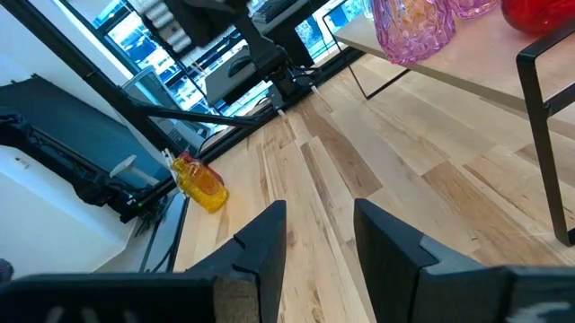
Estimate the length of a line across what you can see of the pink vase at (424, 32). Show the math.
True size ≈ 7.3 cm
Endpoints: (376, 32), (454, 32)
Apparent size = 454 − 376 = 78 px
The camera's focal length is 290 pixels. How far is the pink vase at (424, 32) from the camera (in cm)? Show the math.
Depth = focal length × true size / apparent size = 290 × 7.3 / 78 = 27.1 cm
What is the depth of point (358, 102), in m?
0.595
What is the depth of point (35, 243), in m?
2.736
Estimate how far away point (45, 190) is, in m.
2.690
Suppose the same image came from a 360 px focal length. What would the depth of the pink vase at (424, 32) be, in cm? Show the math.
Depth = focal length × true size / apparent size = 360 × 7.3 / 78 = 33.7 cm
